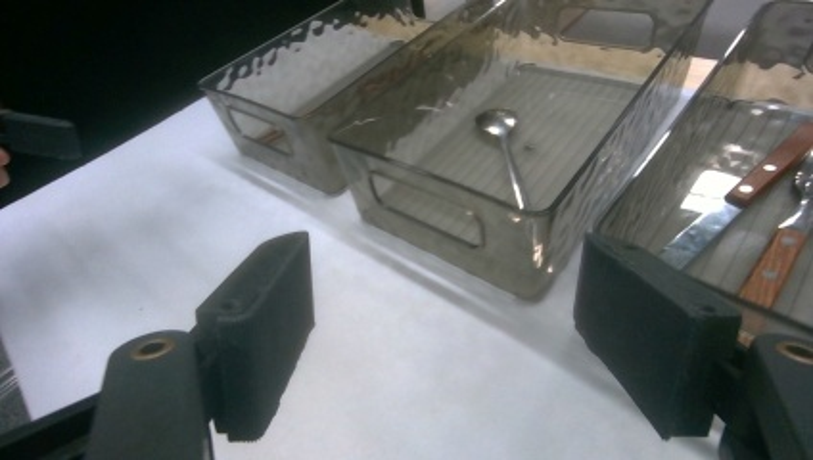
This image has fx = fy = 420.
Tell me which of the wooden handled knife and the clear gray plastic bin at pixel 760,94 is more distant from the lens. The clear gray plastic bin.
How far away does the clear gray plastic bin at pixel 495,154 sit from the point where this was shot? 34.1 cm.
